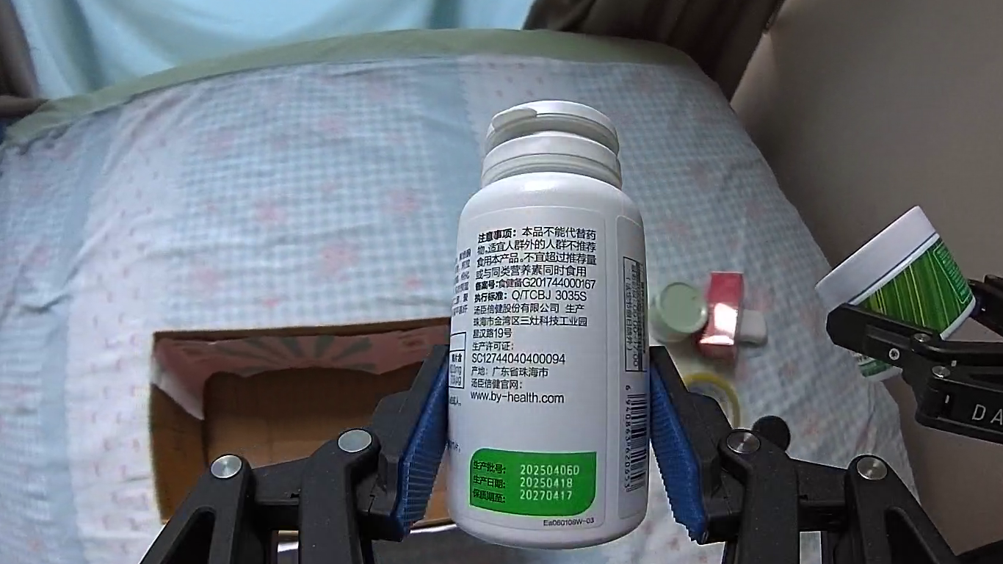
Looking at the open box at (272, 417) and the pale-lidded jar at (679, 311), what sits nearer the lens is the open box.
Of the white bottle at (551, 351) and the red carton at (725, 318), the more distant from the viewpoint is the red carton.
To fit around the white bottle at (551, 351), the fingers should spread 43 millimetres.
